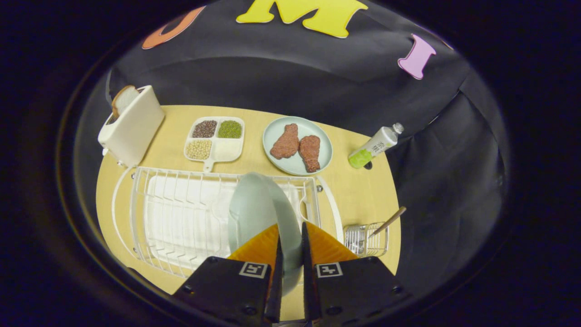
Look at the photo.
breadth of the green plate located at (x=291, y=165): 20.6 cm
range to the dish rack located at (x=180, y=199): 24.9 cm
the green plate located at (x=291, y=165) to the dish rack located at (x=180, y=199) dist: 30.2 cm
